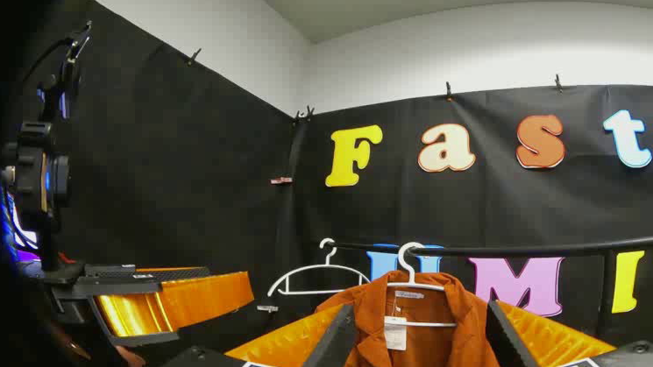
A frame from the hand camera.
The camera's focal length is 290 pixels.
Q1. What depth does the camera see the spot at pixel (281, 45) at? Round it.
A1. It's 216 cm away.

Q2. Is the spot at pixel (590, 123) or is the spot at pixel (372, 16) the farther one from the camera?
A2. The spot at pixel (372, 16) is the more distant one.

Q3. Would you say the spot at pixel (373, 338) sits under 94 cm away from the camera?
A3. Yep

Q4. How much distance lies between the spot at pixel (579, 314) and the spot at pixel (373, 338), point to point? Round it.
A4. approx 74 cm

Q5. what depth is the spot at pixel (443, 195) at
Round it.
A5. 96 cm, roughly.

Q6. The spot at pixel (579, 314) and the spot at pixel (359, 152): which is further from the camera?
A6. The spot at pixel (359, 152) is farther.

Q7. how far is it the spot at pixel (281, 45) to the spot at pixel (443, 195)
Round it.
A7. Looks like 203 cm.

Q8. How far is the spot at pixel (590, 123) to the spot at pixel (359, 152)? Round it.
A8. ~100 cm

